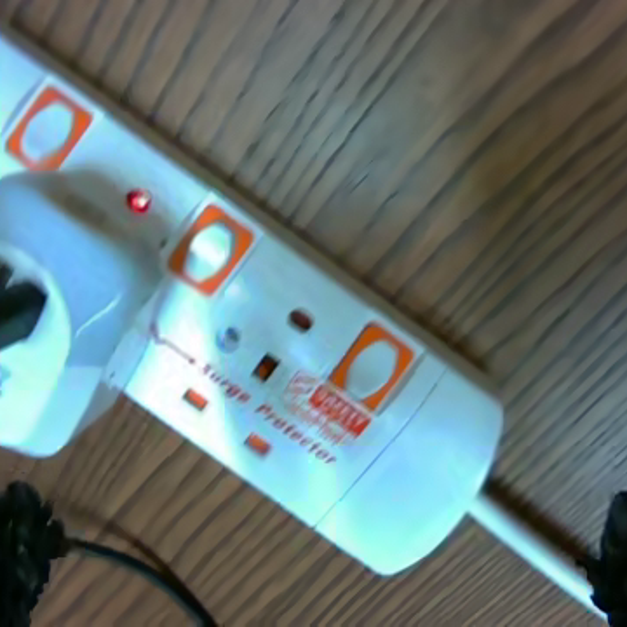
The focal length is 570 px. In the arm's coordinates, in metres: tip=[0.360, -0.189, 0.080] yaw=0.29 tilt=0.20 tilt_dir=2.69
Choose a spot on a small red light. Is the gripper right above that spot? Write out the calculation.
Small red light: pixel (141, 202)
Spot straight below the gripper: (366, 372)
Error right in the image ≈ -0.062 m
Error up in the image ≈ 0.045 m
Image right, in the arm's axes = (cos(yaw), sin(yaw)) = (cos(0.29), sin(0.29)) = (0.958, 0.286)
Image up, in the arm's axes = (-sin(yaw), cos(yaw)) = (-0.286, 0.958)
Move = error right * image right + error up * image up = -0.062 * (0.958, 0.286) + 0.045 * (-0.286, 0.958) = (-0.072, 0.025) m
Goal = tip + move = (0.360, -0.189) + (-0.072, 0.025) = (0.288, -0.164) m
Length of the move = sqrt((-0.072)^2 + 0.025^2) = 0.076 m
Lined up (within 0.02 m)? 0.076 >= 0.02, so no
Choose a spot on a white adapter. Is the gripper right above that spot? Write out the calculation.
White adapter: pixel (40, 331)
Spot straight below the gripper: (366, 372)
Error right in the image ≈ -0.073 m
Error up in the image ≈ 0.019 m
Image right, in the arm's axes = (cos(yaw), sin(yaw)) = (cos(0.29), sin(0.29)) = (0.958, 0.286)
Image up, in the arm's axes = (-sin(yaw), cos(yaw)) = (-0.286, 0.958)
Move = error right * image right + error up * image up = -0.073 * (0.958, 0.286) + 0.019 * (-0.286, 0.958) = (-0.075, -0.003) m
Goal = tip + move = (0.360, -0.189) + (-0.075, -0.003) = (0.285, -0.192) m
Length of the move = sqrt((-0.075)^2 + (-0.003)^2) = 0.075 m
Lined up (within 0.02 m)? 0.075 >= 0.02, so no
